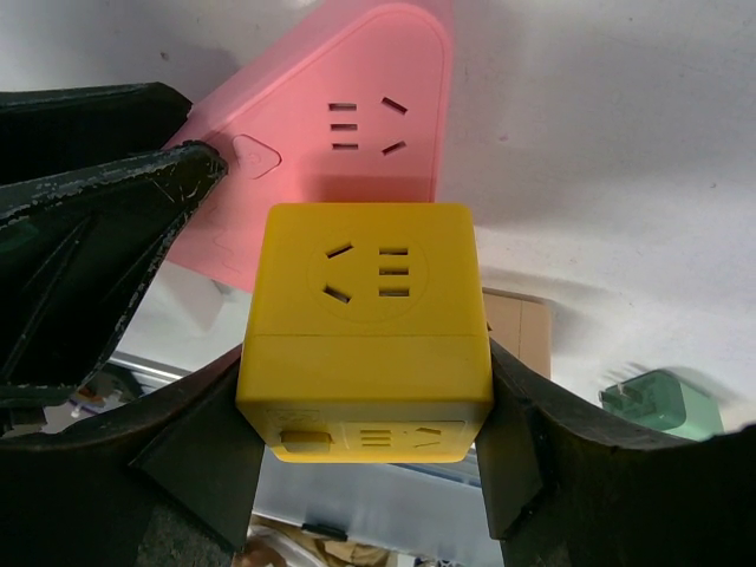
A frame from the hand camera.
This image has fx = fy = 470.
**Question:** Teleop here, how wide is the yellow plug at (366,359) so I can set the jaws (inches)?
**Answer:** 2.2

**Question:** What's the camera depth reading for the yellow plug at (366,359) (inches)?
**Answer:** 4.1

